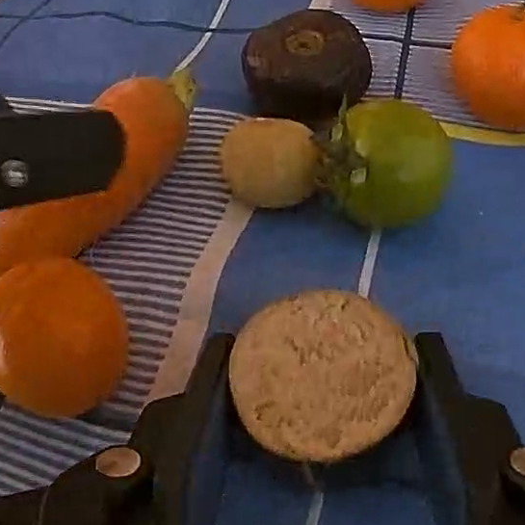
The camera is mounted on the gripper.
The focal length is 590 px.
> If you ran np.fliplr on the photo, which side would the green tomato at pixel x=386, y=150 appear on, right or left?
Left.
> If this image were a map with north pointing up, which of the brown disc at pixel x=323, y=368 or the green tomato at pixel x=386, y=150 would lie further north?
The green tomato.
